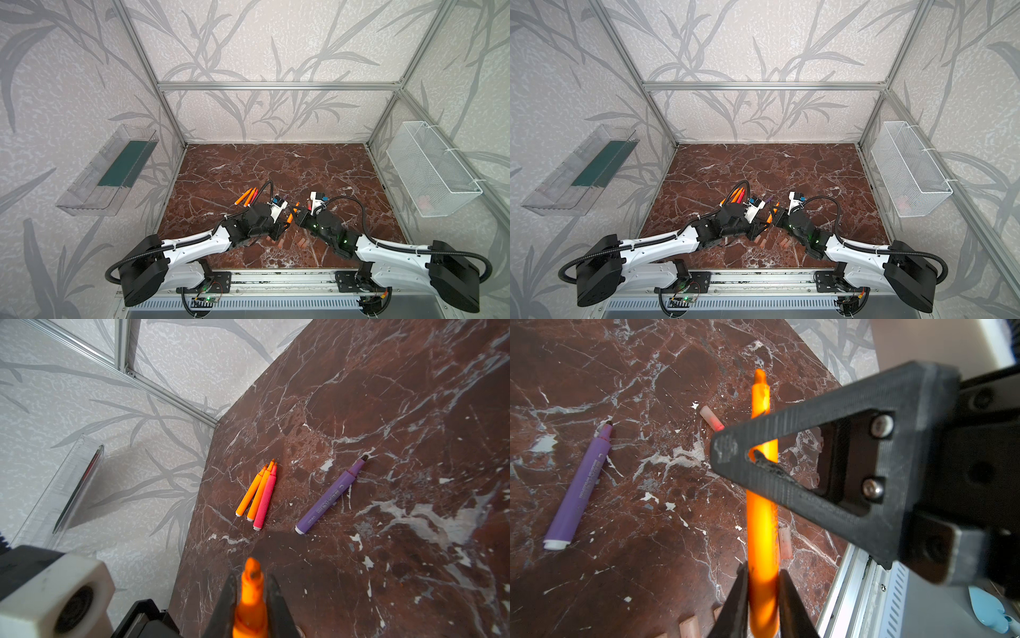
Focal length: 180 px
Under 43 millimetres from my fingertips to the orange pen seen at (762,529)? Write 1 for yes and 0 for no. Answer: 1
